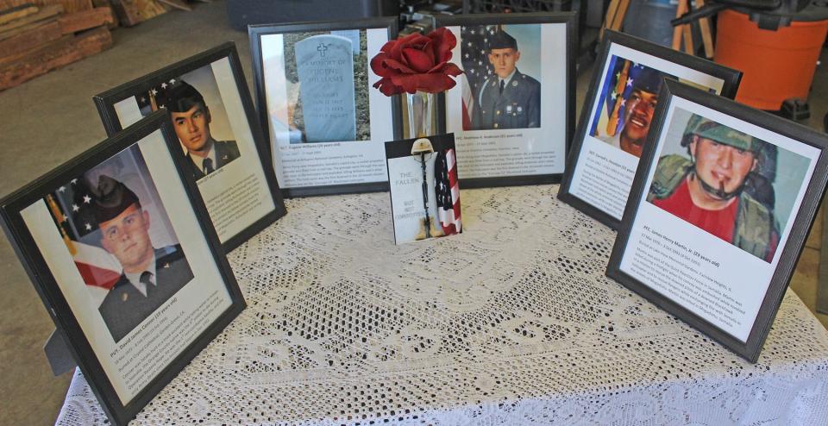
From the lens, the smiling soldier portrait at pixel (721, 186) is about 1.4 meters away.
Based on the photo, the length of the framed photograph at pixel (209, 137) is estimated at 0.3 meters.
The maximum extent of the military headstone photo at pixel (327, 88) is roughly 0.2 meters.
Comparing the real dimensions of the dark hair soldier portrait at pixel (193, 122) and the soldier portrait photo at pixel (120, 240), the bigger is the soldier portrait photo.
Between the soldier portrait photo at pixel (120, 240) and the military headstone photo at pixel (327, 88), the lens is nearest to the soldier portrait photo.
